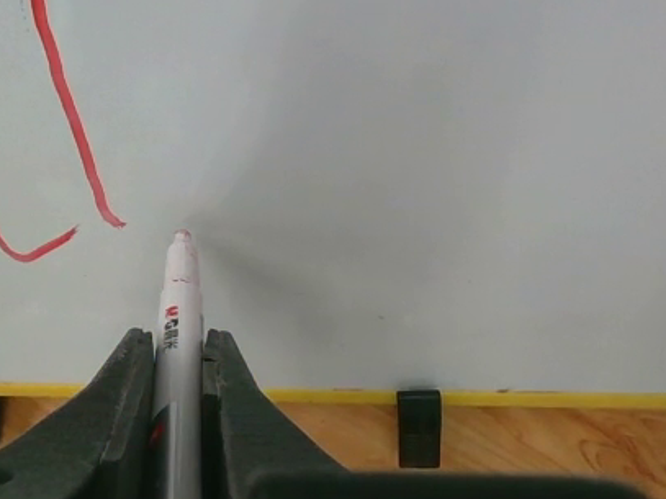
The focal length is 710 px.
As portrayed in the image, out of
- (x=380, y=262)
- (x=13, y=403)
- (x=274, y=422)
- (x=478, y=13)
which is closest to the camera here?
(x=274, y=422)

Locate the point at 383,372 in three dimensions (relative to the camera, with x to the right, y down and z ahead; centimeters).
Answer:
(1.5, 3.8, 22.1)

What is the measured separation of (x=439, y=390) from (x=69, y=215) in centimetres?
12.3

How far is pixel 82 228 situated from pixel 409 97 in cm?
9.5

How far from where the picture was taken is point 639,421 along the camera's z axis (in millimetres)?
252

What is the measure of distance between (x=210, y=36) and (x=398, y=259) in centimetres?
7.8

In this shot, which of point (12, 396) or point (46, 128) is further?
point (12, 396)

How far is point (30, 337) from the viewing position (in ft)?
0.70

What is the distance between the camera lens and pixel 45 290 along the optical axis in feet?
0.67

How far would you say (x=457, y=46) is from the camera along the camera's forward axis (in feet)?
0.53

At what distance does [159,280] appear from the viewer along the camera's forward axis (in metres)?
0.20

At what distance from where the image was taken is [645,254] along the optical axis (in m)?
0.19

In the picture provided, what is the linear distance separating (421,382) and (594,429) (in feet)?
0.23

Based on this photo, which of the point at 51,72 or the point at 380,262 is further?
the point at 380,262

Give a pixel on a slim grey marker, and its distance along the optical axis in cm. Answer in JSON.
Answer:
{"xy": [179, 298], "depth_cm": 15.1}

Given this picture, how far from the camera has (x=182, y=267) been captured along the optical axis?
0.544 ft

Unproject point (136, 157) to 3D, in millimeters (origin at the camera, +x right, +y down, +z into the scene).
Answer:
(-51, -24, 178)

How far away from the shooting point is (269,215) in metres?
0.19
